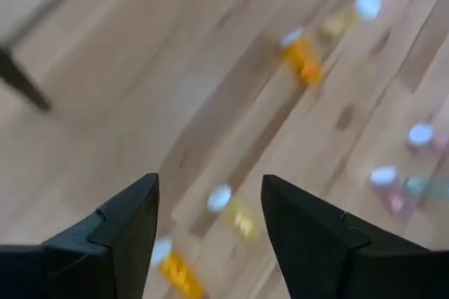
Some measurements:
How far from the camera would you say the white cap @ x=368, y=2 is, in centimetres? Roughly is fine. 31 centimetres
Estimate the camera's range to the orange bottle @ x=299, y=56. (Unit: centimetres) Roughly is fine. 34 centimetres
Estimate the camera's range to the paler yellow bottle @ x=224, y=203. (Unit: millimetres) 315 millimetres
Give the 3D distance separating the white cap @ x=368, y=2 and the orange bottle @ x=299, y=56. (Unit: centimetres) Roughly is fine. 8 centimetres
